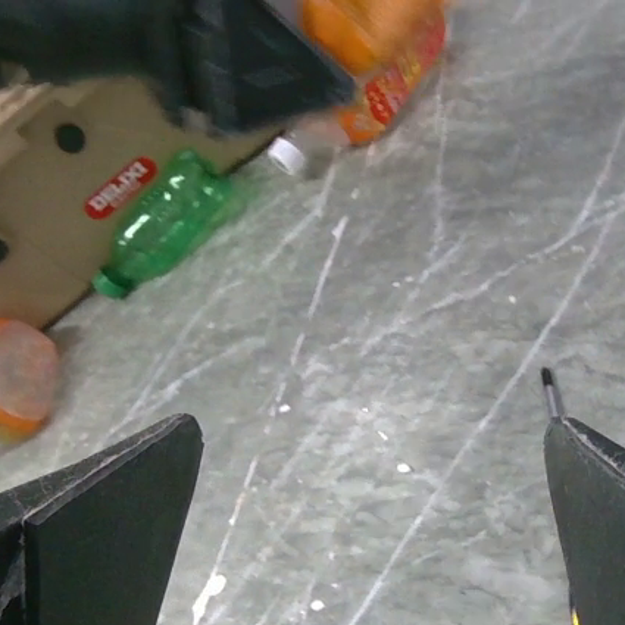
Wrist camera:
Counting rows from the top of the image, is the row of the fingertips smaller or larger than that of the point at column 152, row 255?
Larger
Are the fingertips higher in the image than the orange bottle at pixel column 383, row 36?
No
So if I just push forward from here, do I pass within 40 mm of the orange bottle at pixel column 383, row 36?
Yes
